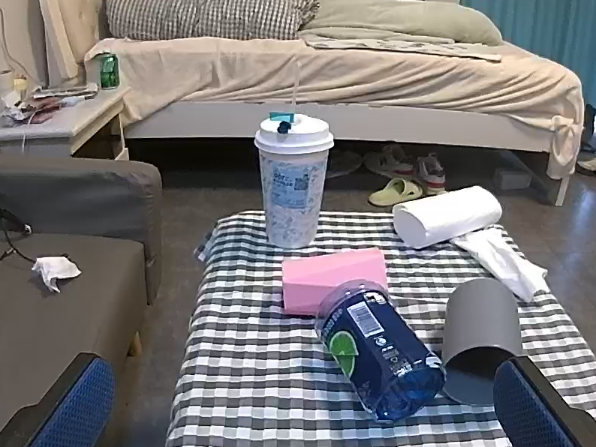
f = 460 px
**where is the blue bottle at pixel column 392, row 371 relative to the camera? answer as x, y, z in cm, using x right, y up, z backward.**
(6.4, -10.2, -31.2)

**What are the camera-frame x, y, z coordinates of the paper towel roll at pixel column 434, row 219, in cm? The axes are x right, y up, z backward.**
(16.4, 1.0, -55.8)

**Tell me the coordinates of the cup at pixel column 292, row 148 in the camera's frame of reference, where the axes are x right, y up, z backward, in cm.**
(-1.0, 8.3, -48.5)

